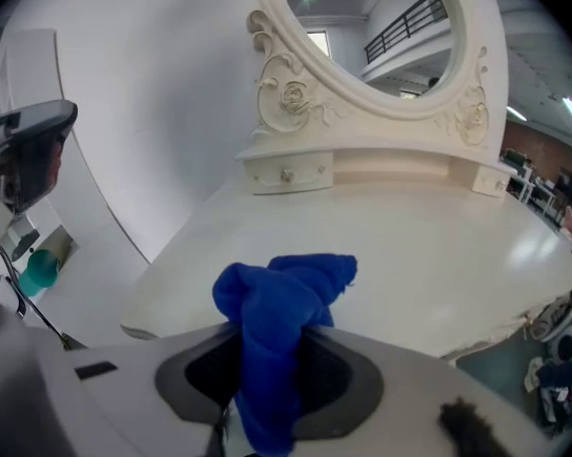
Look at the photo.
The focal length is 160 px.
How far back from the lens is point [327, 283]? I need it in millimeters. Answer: It's 93 millimeters away.
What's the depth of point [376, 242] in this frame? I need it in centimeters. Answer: Looks like 18.3 centimeters.
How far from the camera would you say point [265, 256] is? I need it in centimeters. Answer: 18.4 centimeters from the camera.
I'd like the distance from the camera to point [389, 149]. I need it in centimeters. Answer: 34.9 centimeters or so.
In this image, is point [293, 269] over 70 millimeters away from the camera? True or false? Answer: True.
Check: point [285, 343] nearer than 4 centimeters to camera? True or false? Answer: False.
